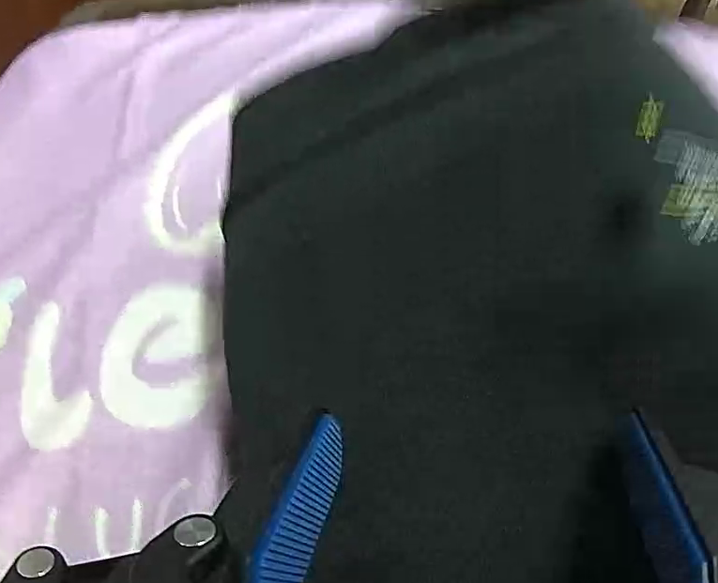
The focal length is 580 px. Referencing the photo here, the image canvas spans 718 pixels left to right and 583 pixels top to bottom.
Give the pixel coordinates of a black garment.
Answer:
(481, 245)

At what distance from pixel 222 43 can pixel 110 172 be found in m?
0.15

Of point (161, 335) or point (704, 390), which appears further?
point (161, 335)

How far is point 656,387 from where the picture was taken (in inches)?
4.38

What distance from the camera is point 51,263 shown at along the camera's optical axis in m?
0.23

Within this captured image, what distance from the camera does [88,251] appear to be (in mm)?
237

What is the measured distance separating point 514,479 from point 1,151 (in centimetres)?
32.3

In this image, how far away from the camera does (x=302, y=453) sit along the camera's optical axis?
9.9 cm

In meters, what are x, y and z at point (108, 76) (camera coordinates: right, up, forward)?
(-0.173, 0.137, 0.341)

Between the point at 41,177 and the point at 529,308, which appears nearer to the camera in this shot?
the point at 529,308

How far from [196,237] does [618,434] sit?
0.633 ft

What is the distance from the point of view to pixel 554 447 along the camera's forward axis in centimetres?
11.2

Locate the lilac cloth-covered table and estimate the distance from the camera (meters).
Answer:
[39, 217], 0.251 meters

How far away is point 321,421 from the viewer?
109 millimetres

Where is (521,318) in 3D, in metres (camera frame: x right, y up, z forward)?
(0.037, -0.006, 0.129)

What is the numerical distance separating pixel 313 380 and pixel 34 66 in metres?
0.36

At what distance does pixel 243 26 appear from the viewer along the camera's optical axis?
392mm

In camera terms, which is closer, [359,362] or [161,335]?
[359,362]

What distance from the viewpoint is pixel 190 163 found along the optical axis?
280 mm
